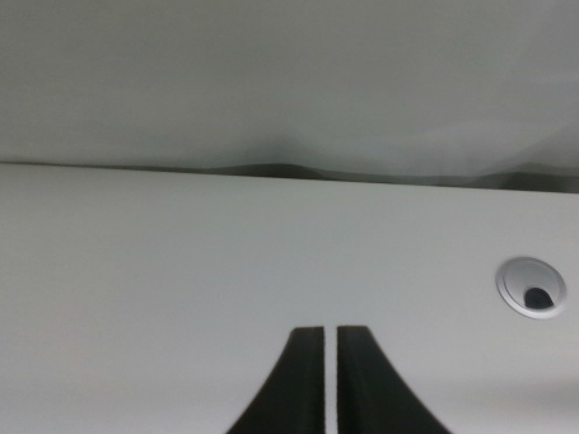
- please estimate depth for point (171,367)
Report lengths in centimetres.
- Around 43 centimetres
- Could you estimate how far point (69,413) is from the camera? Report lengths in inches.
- Around 16 inches
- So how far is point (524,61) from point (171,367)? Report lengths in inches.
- Around 14 inches
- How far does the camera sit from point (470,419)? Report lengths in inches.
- Around 16 inches
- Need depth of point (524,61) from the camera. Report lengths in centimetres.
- Around 45 centimetres
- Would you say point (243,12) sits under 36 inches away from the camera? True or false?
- True
